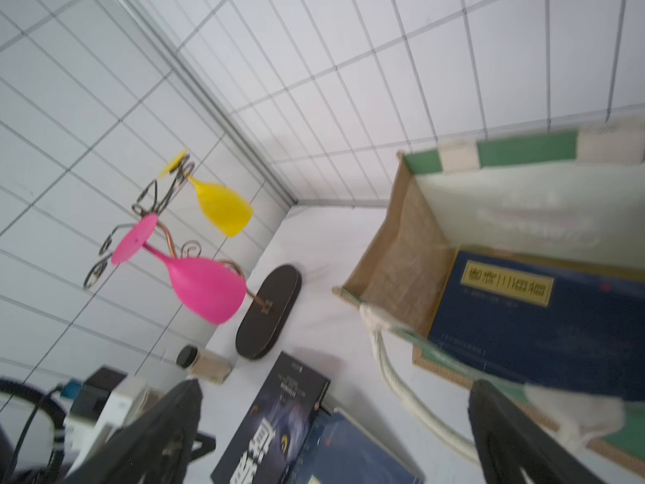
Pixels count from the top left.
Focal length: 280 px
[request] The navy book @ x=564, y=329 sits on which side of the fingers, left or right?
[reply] Easy: right.
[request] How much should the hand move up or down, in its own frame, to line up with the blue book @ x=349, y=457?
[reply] The up/down offset of the blue book @ x=349, y=457 from the tool axis, in the end effector's frame, is 0.308 meters down.
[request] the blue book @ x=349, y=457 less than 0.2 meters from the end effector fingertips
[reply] No
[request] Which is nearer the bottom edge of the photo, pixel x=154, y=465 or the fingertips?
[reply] Pixel x=154, y=465 is nearer the bottom of the photo than the fingertips.
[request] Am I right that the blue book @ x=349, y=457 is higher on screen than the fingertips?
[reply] No.
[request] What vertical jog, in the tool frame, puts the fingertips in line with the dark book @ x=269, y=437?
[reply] Move 0.361 meters down.
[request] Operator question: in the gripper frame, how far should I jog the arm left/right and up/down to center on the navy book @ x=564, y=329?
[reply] It's 0.239 meters right and 0.120 meters down in the gripper's frame.
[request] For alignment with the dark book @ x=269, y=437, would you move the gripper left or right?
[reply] Left, that's it.
